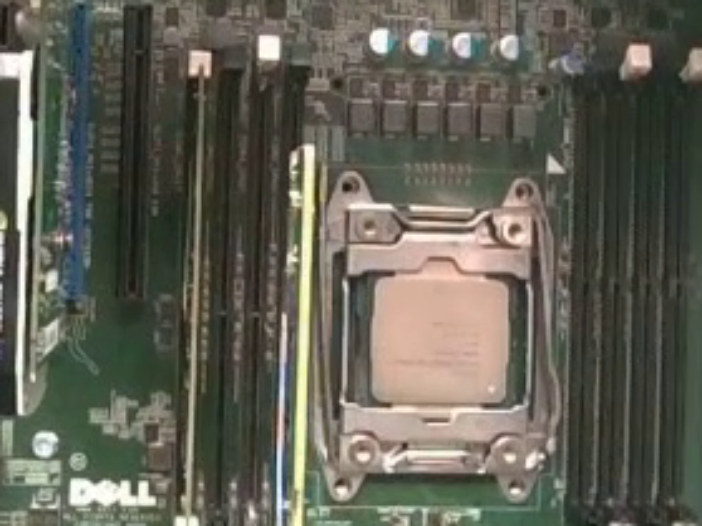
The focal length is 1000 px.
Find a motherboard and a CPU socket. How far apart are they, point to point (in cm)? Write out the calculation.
Motherboard: pixel (207, 225), depth ≈ 31.1 cm
CPU socket: pixel (436, 290), depth ≈ 31.0 cm
Gap in the image plane ≈ 7.4 cm
Depth gap = 31.1 - 31.0 = 0.1 cm
Total distance = √(gap in the image plane² + depth gap²) = √(7.4² + 0.1²) = 7.4 cm
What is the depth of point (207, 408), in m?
0.309
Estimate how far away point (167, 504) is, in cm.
31.2
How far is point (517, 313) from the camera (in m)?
0.315
